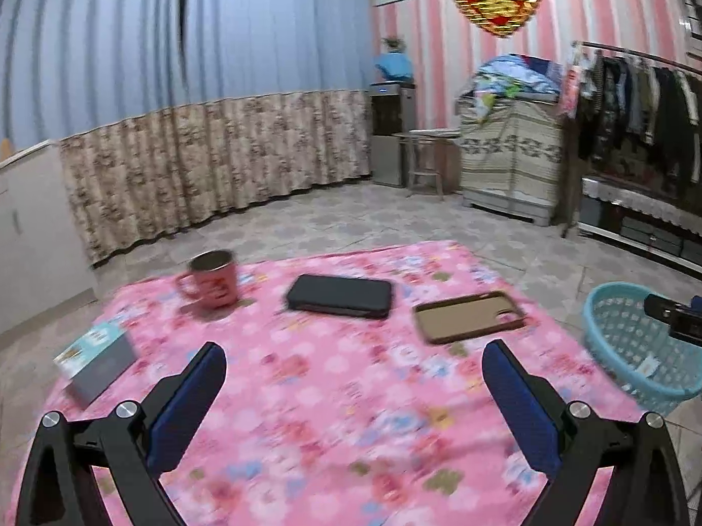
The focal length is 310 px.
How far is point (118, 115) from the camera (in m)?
1.565
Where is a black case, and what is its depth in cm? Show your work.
Pixel: (340, 296)
Edges: (287, 291), (393, 301)
Size in the image = √((393 − 287)² + (301 − 291)²) = 106 px
True size ≈ 15.7 cm
Distance from the camera = focal length × true size ÷ size in the image = 310 × 15.7 ÷ 106 = 45.9 cm
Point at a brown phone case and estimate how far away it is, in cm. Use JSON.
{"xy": [469, 317], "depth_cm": 39.8}
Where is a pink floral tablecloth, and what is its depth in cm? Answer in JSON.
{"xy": [352, 442], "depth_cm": 24.4}
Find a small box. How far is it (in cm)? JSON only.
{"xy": [96, 358], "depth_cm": 27.5}
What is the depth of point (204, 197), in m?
2.241
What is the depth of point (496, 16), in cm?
185.1
